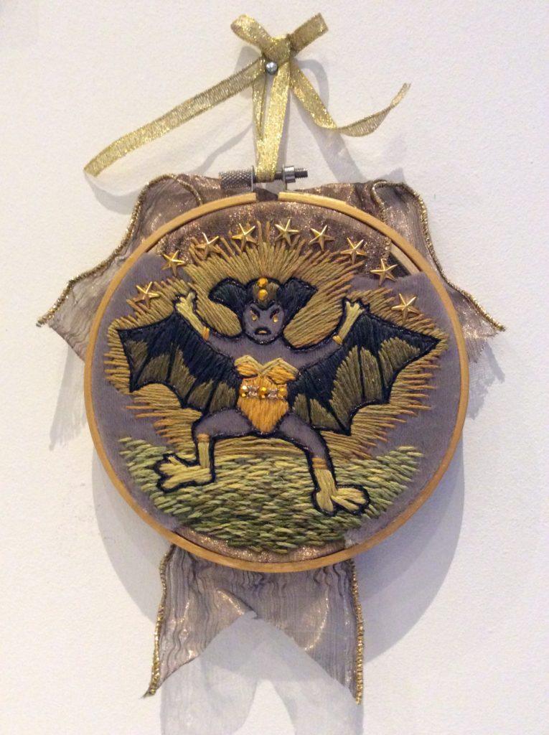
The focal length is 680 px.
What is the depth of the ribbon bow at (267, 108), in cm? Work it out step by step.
Edge pixels: (85, 171), (407, 86)
Actual span ~ 12.4 cm
Span in the image = sqrt((407 - 85)**2 + (171 - 86)**2) = 333 px
Distance = focal length * actual span / span in the image = 680 * 12.4 / 333 = 25.3 cm
